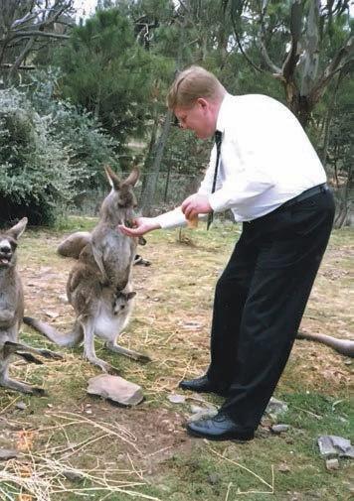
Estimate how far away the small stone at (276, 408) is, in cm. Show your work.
Opposite edges: (281, 400), (273, 419)
Real size: about 10.4 cm
Size in pixels = sqrt((281 - 273)^2 + (419 - 400)^2) = 21 px
Focal length: about 610 px
Distance = focal length * real size / size in pixels = 610 * 10.4 / 21 = 302.1 cm
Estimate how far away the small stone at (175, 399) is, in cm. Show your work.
Opposite edges: (167, 398), (185, 398)
Real size: about 9.3 cm
Size in pixels = 185 - 167 = 18 px
Distance = focal length * real size / size in pixels = 610 * 9.3 / 18 = 315.2 cm
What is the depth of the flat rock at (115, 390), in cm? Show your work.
Opposite edges: (88, 380), (143, 399)
Real size: about 28.7 cm
Size in pixels = sqrt((143 - 88)^2 + (399 - 380)^2) = 58 px
Distance = focal length * real size / size in pixels = 610 * 28.7 / 58 = 301.8 cm
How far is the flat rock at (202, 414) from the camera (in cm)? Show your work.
Opposite edges: (187, 419), (217, 411)
Real size: about 14.9 cm
Size in pixels = sqrt((217 - 187)^2 + (419 - 411)^2) = 31 px
Distance = focal length * real size / size in pixels = 610 * 14.9 / 31 = 293.2 cm
